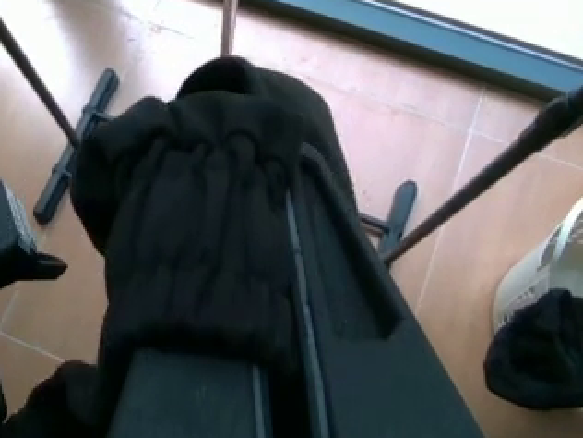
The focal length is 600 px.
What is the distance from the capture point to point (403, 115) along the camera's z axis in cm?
144.5

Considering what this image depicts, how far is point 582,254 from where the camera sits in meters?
1.340

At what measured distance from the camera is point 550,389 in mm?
1024

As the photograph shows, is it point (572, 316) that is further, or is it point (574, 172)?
point (574, 172)

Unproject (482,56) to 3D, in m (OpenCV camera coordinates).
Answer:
(0.437, -0.378, 1.436)

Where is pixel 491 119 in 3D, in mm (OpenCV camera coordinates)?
(461, -235, 1460)

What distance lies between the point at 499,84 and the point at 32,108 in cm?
112.6

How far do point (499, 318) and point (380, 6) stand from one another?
2.496 ft

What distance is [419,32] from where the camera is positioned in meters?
1.444

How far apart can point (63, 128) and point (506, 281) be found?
99.4 cm

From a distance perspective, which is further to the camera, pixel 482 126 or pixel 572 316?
pixel 482 126

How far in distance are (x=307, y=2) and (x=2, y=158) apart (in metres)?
0.827

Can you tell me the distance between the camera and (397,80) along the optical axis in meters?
1.466

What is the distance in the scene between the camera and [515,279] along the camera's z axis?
1.231 m

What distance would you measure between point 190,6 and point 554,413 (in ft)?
4.027

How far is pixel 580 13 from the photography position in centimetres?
133.3

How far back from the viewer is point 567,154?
4.771 feet

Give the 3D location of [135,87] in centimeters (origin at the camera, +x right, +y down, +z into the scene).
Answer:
(-38.2, -31.9, 141.2)

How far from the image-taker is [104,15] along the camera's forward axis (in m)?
1.459

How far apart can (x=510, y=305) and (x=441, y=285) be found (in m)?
0.176
